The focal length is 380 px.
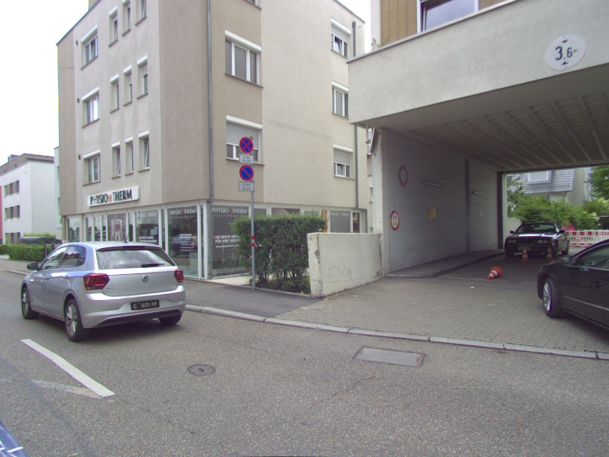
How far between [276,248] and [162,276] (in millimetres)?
4241

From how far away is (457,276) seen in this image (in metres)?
10.7

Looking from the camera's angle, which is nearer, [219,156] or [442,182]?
[219,156]

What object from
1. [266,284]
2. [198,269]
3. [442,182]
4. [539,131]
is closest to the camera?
[198,269]

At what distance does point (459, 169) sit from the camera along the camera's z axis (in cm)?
1512

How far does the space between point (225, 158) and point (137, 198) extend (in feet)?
14.5

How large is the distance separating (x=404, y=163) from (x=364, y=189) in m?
7.73

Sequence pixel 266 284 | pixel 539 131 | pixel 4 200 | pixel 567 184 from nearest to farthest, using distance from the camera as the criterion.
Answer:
pixel 266 284 → pixel 539 131 → pixel 567 184 → pixel 4 200

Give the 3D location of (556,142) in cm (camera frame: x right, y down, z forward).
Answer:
(844, -280, 1319)

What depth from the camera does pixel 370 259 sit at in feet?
32.2

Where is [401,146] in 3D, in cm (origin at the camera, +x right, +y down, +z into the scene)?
(282, -234, 1124)

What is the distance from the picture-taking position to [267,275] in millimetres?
9491

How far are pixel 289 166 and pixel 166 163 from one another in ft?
15.1

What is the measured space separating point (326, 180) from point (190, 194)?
21.5 feet

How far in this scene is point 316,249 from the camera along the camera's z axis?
829 cm

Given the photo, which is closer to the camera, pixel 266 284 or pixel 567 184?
pixel 266 284

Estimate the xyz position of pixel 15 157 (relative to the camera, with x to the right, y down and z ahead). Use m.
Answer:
(-38.81, -9.28, 49.07)

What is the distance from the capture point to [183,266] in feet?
17.2

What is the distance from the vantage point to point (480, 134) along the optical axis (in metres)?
11.6

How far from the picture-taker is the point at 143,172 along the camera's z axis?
46.4 feet

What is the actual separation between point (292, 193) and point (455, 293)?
7.99 meters

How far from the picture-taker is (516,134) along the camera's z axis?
11.7m

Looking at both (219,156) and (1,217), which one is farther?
(1,217)
